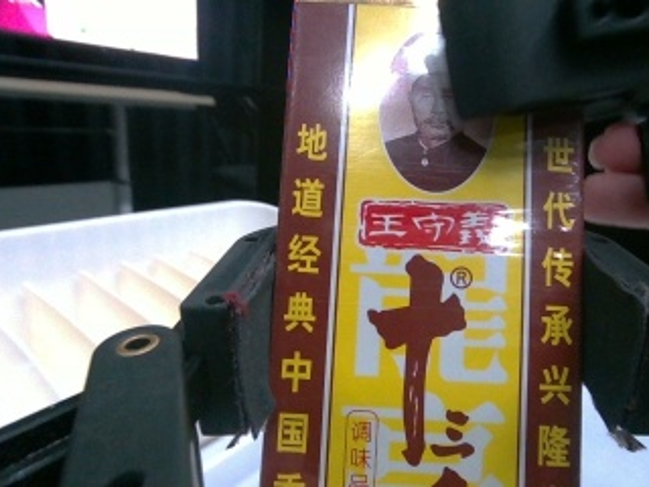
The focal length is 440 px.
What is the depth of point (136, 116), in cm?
205.3
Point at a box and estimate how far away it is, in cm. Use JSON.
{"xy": [428, 388], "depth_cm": 7.5}
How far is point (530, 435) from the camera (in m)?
0.073
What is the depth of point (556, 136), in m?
0.078
